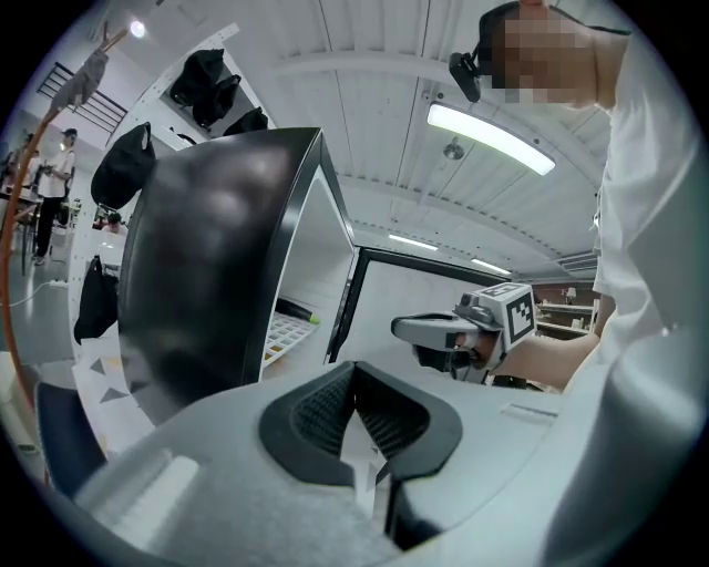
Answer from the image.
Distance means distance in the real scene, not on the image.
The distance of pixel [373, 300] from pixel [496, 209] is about 3198 mm.
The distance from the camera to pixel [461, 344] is 174 mm.
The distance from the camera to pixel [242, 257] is 111 mm.
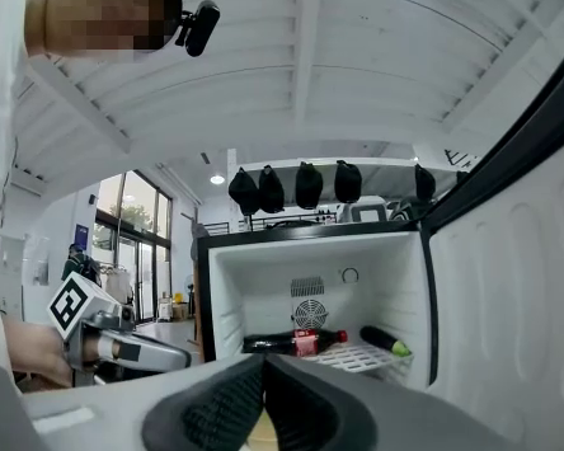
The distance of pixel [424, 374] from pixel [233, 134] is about 2231 mm.
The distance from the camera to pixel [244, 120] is 1942 mm.
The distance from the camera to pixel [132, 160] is 1865 mm.
